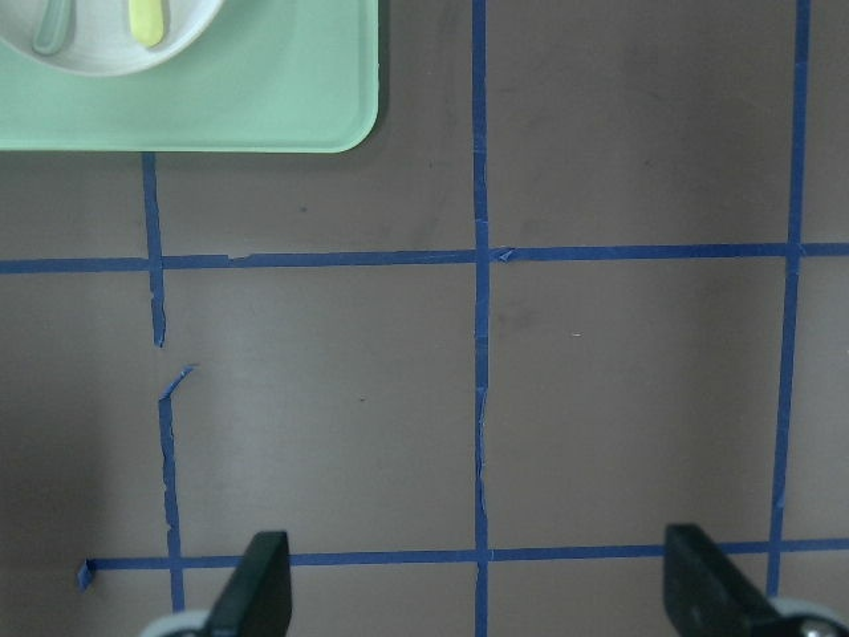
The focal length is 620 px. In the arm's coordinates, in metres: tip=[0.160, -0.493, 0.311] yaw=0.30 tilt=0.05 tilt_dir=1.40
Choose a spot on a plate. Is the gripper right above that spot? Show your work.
Plate: at (101, 47)
Where the gripper would land: (437, 371)
Error right in the image ≈ -0.234 m
Error up in the image ≈ 0.242 m
Image right, in the arm's axes = (cos(yaw), sin(yaw)) = (cos(0.30), sin(0.30)) = (0.955, 0.296)
Image up, in the arm's axes = (-sin(yaw), cos(yaw)) = (-0.296, 0.955)
Move = error right · image right + error up · image up = -0.234 · (0.955, 0.296) + 0.242 · (-0.296, 0.955) = (-0.295, 0.162) m
Goal = tip + move = (0.160, -0.493) + (-0.295, 0.162) = (-0.135, -0.331) m
Distance to move = √((-0.295)² + 0.162²) = 0.337 m
Lined up (within 0.02 m)? 0.337 ≥ 0.02, so no
